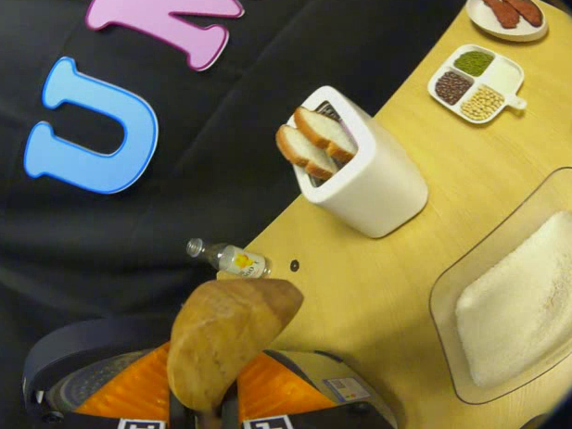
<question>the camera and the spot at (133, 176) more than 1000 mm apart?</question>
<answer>No.</answer>
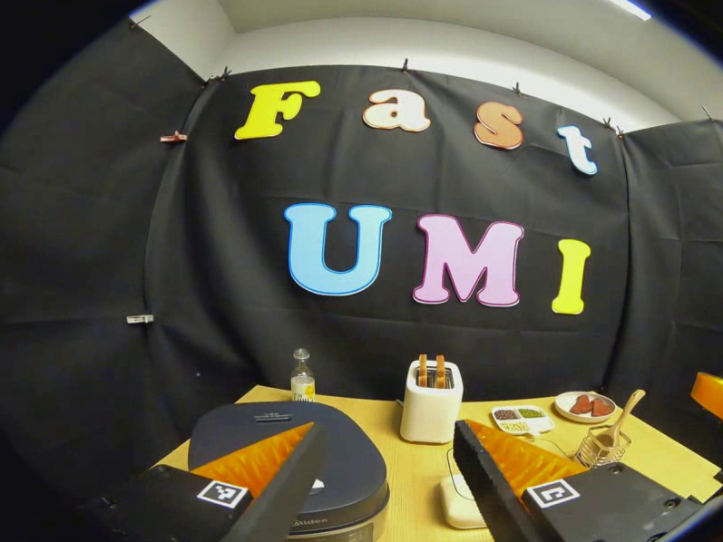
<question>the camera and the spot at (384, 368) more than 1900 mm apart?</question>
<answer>No.</answer>
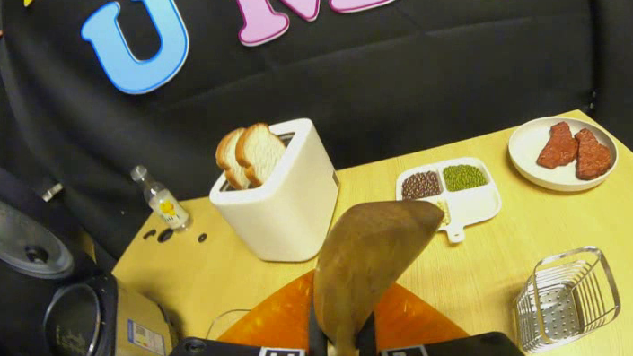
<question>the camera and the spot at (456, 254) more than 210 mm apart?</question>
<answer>Yes.</answer>
